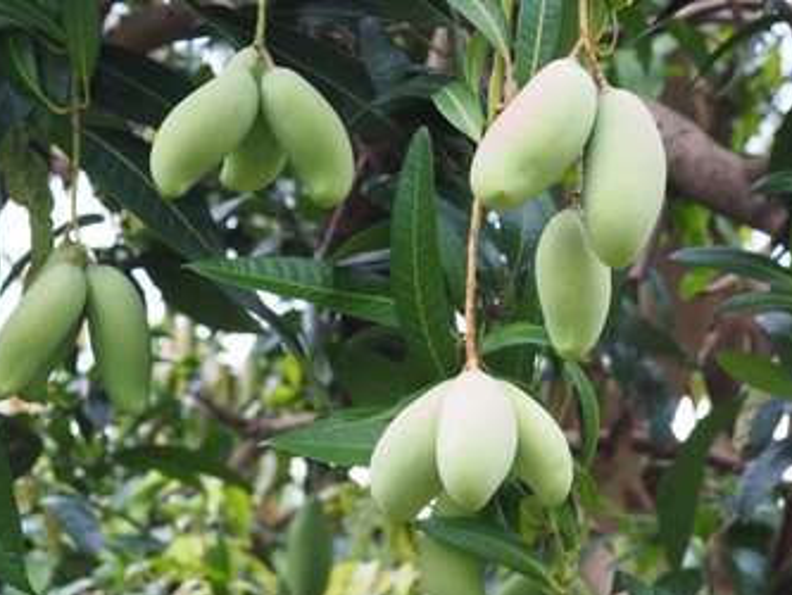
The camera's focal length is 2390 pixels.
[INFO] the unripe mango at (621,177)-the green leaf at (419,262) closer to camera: the unripe mango
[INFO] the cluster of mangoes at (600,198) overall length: 0.18 m
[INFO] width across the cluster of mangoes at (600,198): 0.12 m
